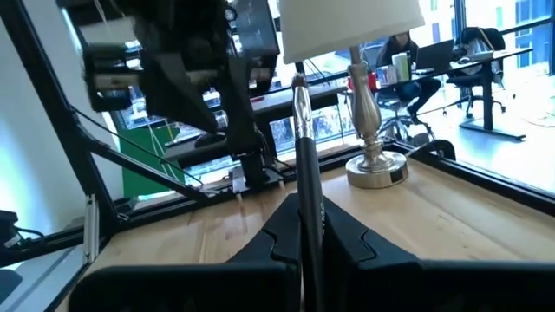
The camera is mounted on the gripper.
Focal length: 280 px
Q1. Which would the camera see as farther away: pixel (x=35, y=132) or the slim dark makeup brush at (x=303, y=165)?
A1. Pixel (x=35, y=132)

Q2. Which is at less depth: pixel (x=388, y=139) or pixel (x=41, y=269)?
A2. Pixel (x=41, y=269)

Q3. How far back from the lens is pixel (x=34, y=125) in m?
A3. Around 3.02 m

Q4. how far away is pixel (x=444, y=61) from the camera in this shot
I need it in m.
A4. Around 2.70 m

